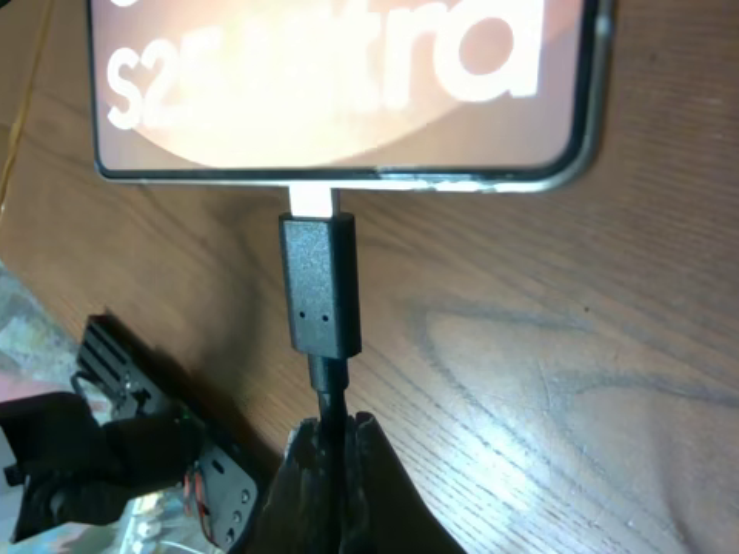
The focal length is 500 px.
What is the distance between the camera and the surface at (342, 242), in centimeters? 8.5 cm
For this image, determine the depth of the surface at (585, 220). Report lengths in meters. 0.286 m
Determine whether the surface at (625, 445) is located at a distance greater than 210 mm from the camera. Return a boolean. true
